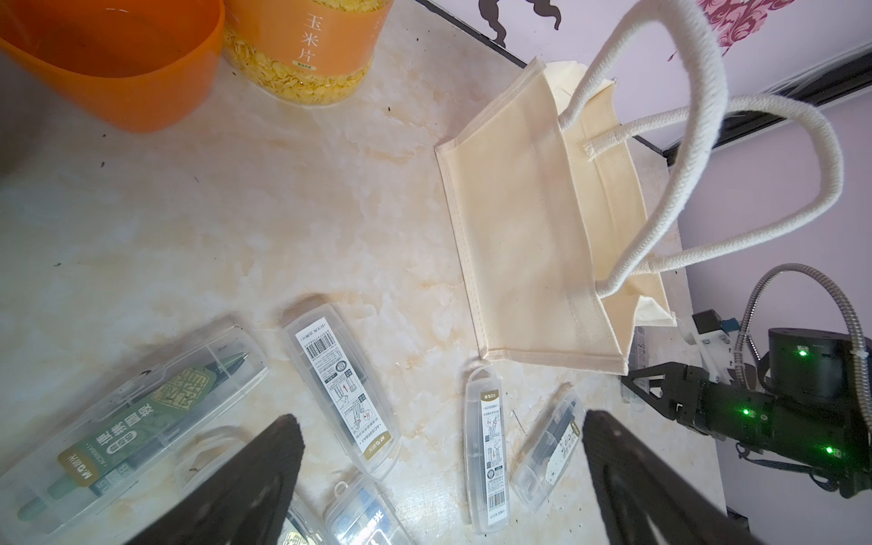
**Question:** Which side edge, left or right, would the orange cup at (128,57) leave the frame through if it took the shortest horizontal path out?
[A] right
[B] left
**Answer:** [B] left

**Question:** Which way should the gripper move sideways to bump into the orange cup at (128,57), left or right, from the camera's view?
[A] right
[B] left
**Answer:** [B] left

